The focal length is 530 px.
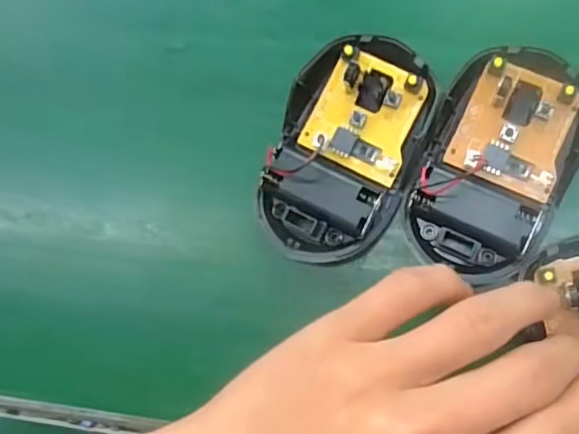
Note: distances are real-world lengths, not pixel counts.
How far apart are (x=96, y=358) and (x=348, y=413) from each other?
0.836 meters

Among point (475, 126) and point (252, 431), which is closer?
point (252, 431)

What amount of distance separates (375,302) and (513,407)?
51 millimetres

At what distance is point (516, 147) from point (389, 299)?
9.3 cm

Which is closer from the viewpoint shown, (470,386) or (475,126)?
(470,386)

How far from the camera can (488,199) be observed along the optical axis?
20.0 centimetres

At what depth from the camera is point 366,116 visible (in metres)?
0.224

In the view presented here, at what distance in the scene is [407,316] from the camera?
0.514 ft

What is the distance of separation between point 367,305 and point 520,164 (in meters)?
0.094

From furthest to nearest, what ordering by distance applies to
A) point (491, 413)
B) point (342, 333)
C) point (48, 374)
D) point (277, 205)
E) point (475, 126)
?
point (48, 374) → point (277, 205) → point (475, 126) → point (342, 333) → point (491, 413)

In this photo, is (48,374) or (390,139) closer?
(390,139)

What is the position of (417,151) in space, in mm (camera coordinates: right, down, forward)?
(54, -27, 218)

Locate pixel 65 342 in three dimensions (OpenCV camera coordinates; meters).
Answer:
(-0.327, 0.193, 0.863)

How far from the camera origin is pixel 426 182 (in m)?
0.206

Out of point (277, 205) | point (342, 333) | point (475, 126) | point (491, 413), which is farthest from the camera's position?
point (277, 205)

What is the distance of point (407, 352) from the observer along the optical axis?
0.147 metres

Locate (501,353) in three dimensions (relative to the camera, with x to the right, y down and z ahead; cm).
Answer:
(6.4, 4.1, 14.9)

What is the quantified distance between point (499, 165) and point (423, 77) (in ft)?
0.164

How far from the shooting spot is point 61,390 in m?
0.861

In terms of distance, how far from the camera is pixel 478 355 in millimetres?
146

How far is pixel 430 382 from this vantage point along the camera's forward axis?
0.145 metres

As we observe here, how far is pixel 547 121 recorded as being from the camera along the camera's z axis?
20.1cm
